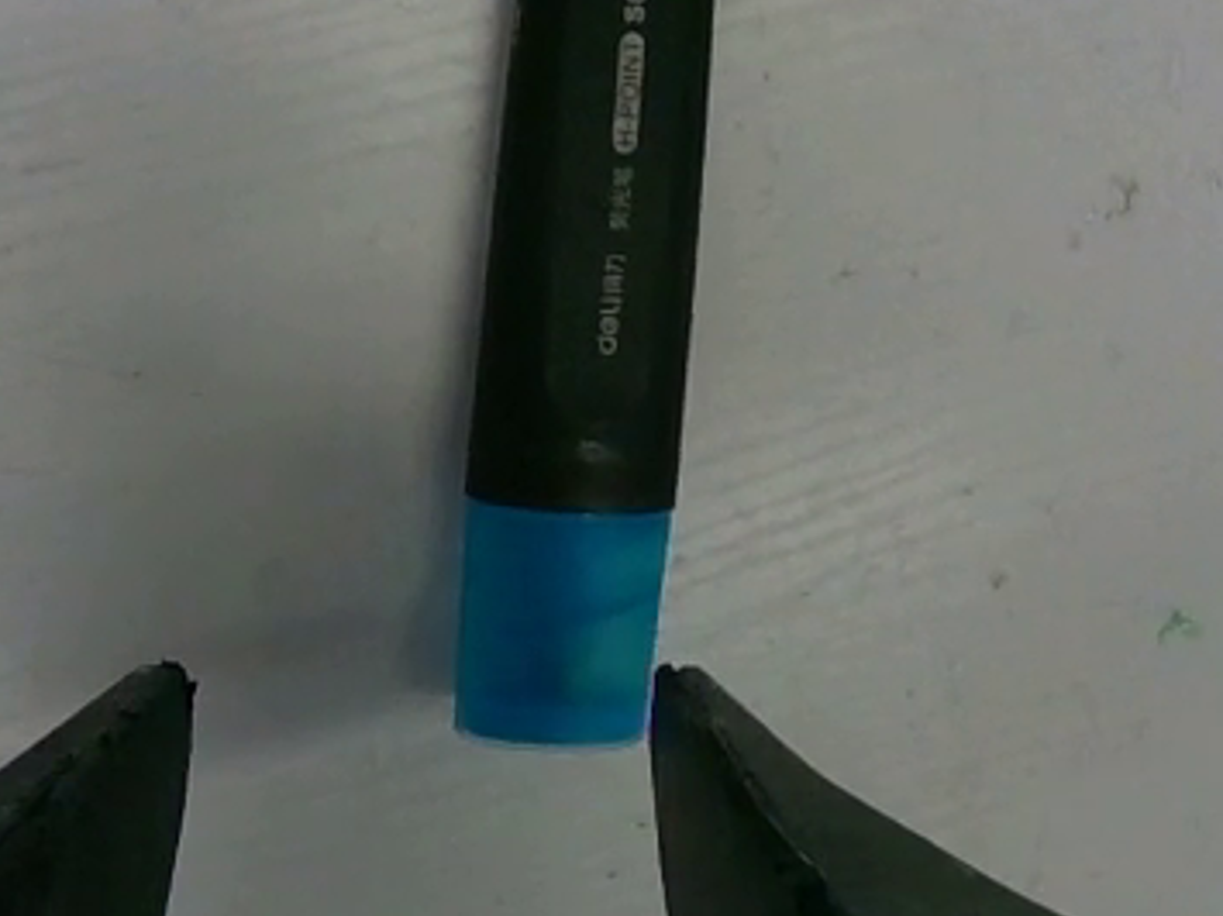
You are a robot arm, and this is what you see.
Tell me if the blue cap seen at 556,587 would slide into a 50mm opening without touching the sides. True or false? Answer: True.
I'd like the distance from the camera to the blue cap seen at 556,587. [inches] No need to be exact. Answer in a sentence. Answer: The camera is separated from the blue cap seen at 556,587 by 7in.
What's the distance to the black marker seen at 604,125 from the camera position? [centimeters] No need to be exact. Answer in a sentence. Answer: Measured from the camera, the black marker seen at 604,125 is 16cm away.
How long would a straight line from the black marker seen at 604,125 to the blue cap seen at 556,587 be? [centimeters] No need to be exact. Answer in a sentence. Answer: The direct distance between the black marker seen at 604,125 and the blue cap seen at 556,587 works out to 6cm.
